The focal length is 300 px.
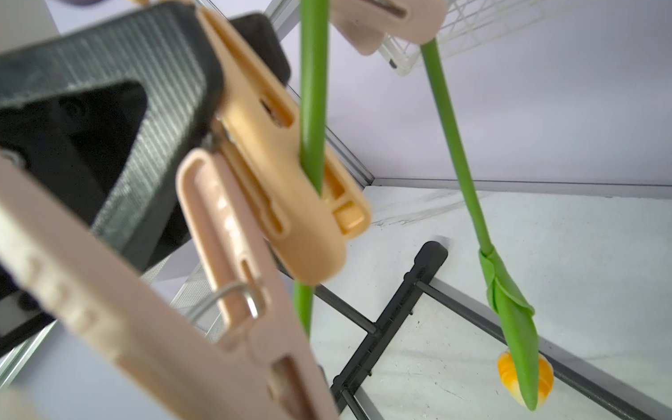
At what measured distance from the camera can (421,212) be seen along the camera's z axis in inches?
22.60

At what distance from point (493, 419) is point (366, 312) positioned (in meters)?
0.222

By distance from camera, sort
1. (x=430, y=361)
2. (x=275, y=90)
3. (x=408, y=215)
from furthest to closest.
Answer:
(x=408, y=215) > (x=430, y=361) > (x=275, y=90)

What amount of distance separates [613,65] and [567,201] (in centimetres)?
16.1

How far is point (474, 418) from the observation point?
13.49 inches

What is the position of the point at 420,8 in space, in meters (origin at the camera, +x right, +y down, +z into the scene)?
(0.022, -0.051, 0.085)

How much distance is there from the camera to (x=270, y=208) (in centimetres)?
5.7

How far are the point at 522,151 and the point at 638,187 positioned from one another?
11.6 centimetres

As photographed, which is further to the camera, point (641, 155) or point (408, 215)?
point (408, 215)

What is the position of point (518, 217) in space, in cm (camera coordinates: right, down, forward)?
(24.3, 0.9, 44.3)

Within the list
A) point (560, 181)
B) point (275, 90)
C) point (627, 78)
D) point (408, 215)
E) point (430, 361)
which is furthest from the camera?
point (408, 215)

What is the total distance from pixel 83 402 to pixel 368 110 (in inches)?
29.07

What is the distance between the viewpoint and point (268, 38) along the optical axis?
6.8cm

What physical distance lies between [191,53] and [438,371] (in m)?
0.434

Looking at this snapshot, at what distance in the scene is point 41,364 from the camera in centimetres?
46.4

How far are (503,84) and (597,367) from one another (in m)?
0.280

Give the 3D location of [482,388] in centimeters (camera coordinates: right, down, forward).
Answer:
(15.8, 18.4, 35.5)

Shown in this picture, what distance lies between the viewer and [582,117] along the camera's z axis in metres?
0.357

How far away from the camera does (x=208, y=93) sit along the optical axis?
0.156 ft

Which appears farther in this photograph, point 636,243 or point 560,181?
point 560,181

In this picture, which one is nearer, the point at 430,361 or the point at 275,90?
the point at 275,90

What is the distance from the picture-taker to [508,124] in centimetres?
41.5

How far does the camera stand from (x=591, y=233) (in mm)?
376
